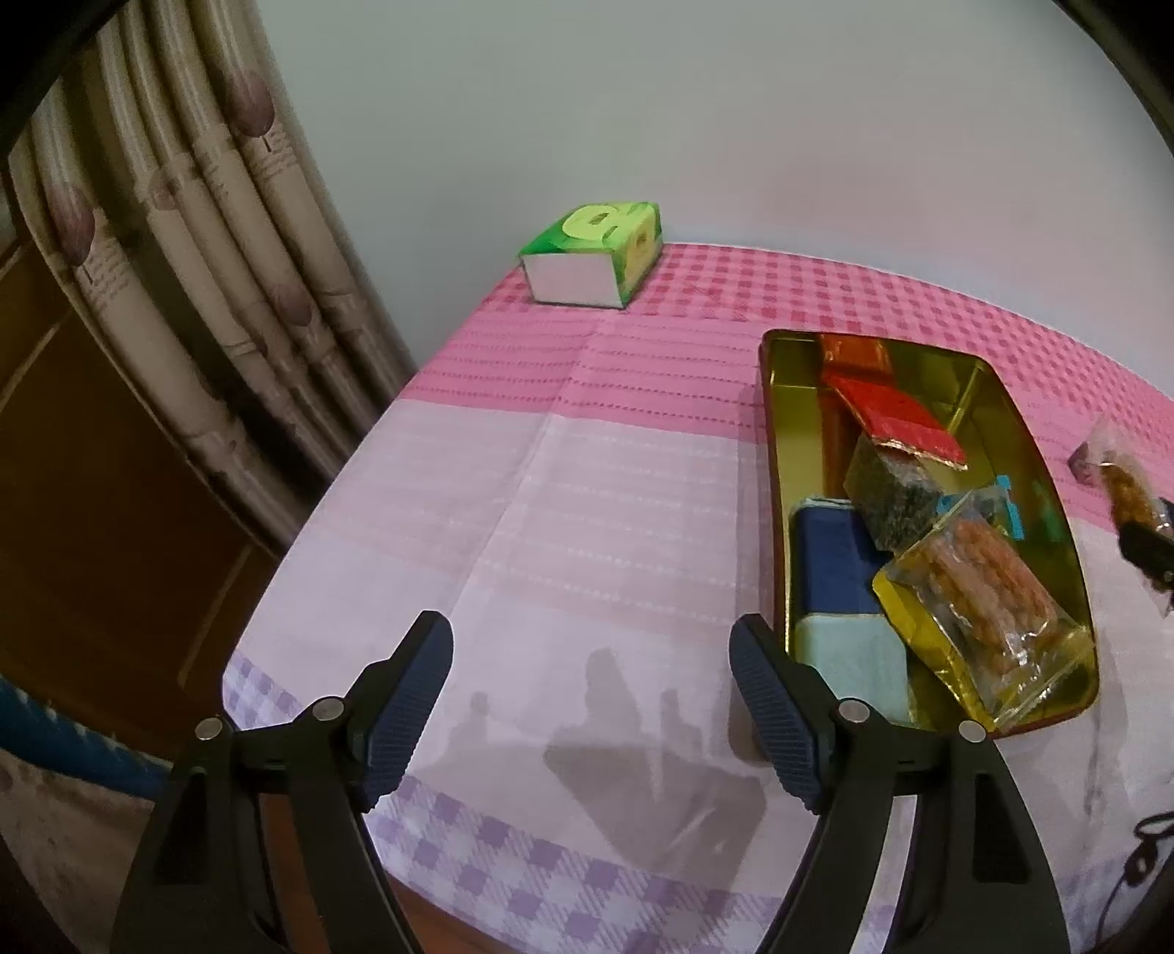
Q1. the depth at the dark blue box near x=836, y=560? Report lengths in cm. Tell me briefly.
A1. Around 18.5cm.

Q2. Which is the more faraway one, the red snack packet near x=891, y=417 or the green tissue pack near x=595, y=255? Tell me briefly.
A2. the green tissue pack

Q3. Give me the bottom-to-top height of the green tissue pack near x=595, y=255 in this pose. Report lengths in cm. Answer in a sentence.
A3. It stands 6.4cm high.

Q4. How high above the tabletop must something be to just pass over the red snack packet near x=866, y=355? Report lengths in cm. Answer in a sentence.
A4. It reaches 4.4cm.

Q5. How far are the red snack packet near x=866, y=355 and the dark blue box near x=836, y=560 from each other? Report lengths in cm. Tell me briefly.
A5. Straight line: 14.5cm.

